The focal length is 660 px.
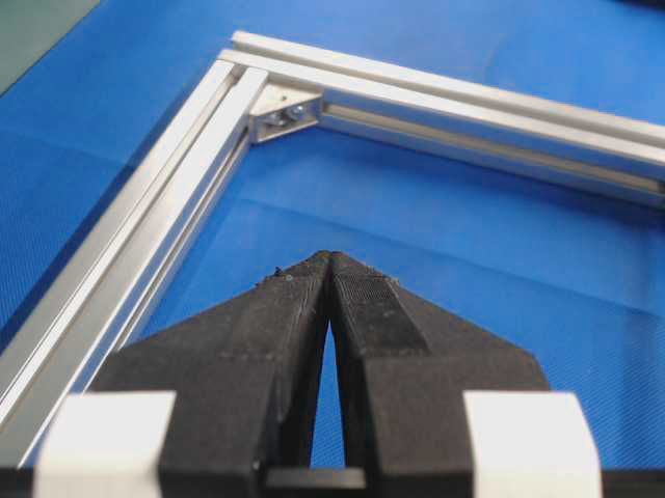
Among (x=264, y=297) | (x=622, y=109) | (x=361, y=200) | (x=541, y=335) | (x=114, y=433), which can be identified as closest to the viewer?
(x=114, y=433)

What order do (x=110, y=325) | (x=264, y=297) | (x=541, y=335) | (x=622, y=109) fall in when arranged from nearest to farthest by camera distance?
(x=264, y=297) < (x=110, y=325) < (x=541, y=335) < (x=622, y=109)

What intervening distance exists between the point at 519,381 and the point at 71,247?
240 millimetres

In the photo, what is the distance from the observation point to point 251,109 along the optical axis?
11.98 inches

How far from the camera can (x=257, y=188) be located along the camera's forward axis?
12.02 inches

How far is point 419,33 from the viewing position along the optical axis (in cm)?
40.2

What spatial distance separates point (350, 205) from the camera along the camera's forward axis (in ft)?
0.991

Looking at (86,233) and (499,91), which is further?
(499,91)

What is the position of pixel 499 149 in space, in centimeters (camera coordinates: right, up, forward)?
(8.6, 4.6, 31.8)

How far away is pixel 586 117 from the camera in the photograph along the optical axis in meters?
0.313

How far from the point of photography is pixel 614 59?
399 millimetres

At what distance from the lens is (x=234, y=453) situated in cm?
6.2

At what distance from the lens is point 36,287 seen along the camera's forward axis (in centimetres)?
26.1

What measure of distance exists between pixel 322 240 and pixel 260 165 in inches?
2.13

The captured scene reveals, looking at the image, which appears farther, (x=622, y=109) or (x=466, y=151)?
(x=622, y=109)

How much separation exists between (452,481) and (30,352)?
0.594 feet

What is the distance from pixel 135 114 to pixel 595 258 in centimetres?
23.0

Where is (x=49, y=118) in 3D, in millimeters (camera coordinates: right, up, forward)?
(-134, 63, 327)

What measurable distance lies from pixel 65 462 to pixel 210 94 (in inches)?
10.22

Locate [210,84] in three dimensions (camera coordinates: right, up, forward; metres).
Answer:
(-0.051, 0.075, 0.310)

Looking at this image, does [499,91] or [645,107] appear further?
[645,107]

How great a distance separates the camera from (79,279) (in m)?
0.228

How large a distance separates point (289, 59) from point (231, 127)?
2.39 inches
